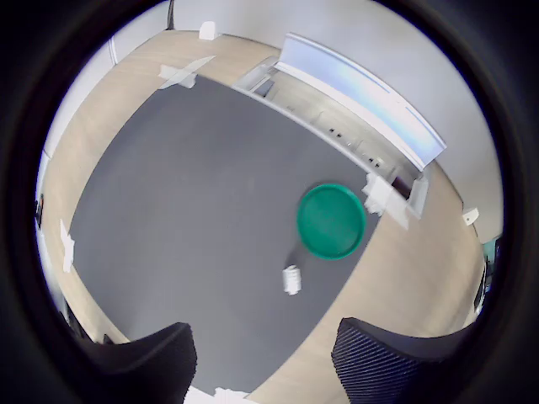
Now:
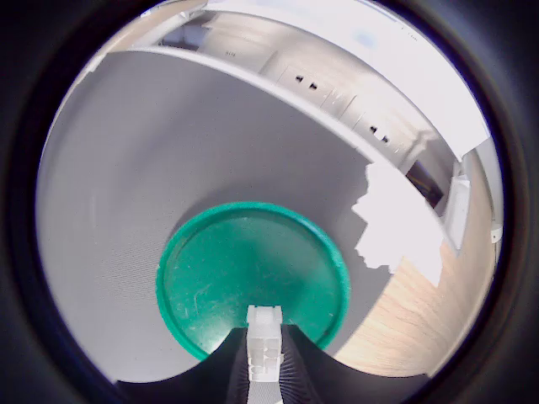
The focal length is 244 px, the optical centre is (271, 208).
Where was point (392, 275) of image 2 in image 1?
[380, 217]
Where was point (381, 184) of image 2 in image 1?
[372, 182]
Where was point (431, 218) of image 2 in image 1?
[398, 197]
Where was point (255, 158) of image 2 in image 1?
[329, 171]
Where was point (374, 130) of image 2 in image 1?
[371, 160]
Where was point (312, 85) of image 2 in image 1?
[338, 134]
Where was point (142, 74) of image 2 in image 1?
[266, 120]
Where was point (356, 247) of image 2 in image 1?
[365, 204]
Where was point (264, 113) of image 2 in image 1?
[330, 154]
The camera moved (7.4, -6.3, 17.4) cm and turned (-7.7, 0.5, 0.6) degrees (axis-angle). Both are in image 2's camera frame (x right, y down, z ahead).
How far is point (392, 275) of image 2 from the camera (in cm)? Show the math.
Match in image 1: (380, 217)
Lens distortion: too large to triangulate
Depth by eye ≈ 10.6 cm
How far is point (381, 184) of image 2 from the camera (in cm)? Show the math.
Match in image 1: (372, 182)
Lens distortion: too large to triangulate
Depth by eye ≈ 10.9 cm
